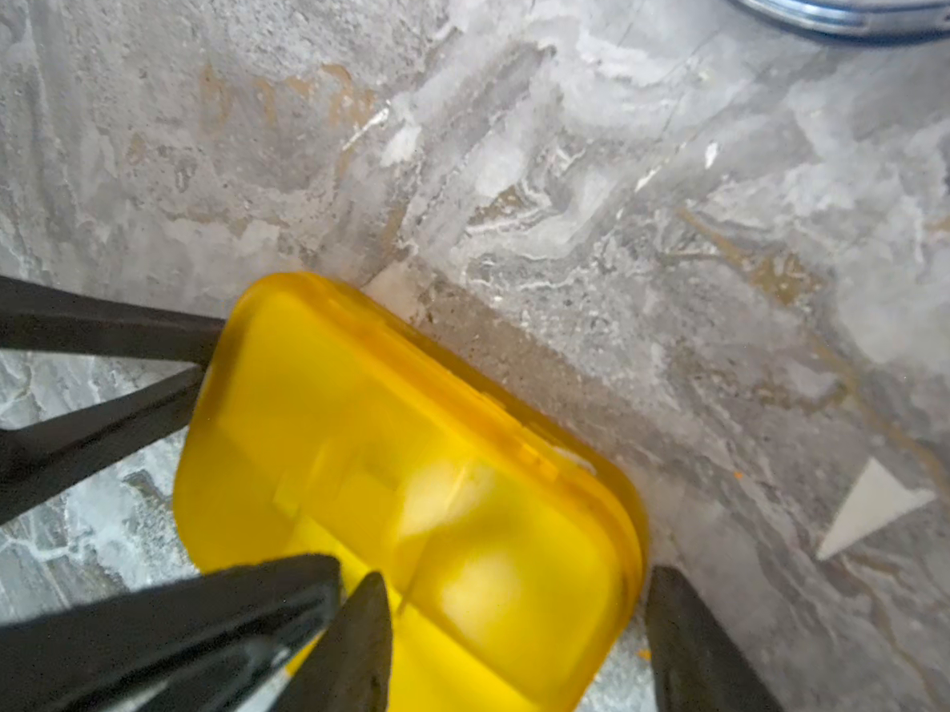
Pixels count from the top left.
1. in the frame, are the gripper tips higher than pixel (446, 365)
No
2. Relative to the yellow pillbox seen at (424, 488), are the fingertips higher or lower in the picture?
Lower
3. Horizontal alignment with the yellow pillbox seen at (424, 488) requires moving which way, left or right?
Left
